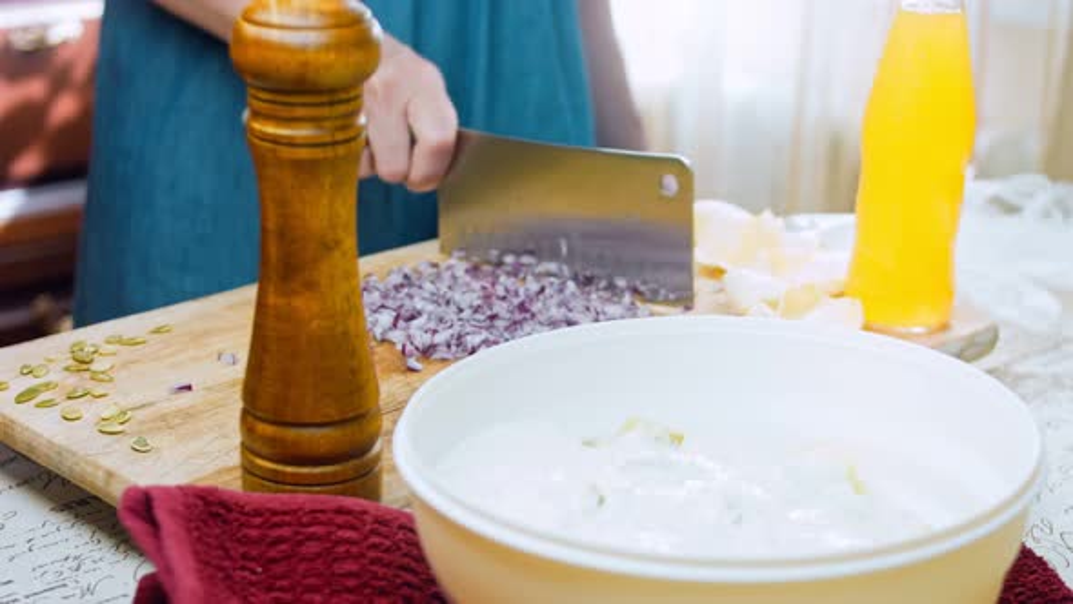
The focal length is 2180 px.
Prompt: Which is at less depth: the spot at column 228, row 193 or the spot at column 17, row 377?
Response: the spot at column 17, row 377

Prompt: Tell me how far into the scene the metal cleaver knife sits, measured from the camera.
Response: around 1.50 m

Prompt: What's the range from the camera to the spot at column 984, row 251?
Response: around 1.60 m

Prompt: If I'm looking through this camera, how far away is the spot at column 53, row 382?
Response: around 1.31 m

